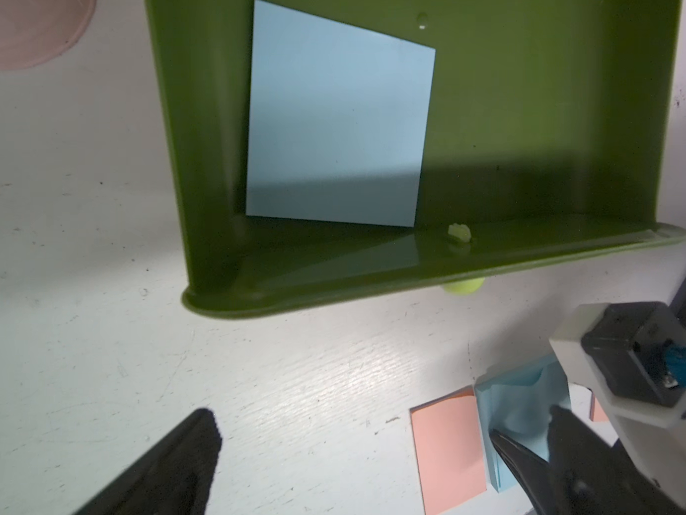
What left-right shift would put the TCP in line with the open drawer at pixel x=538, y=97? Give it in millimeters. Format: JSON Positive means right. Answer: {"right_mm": 74}
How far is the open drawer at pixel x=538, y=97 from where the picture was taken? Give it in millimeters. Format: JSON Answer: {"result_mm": 167}
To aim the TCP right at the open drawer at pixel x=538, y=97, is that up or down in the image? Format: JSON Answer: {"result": "up"}
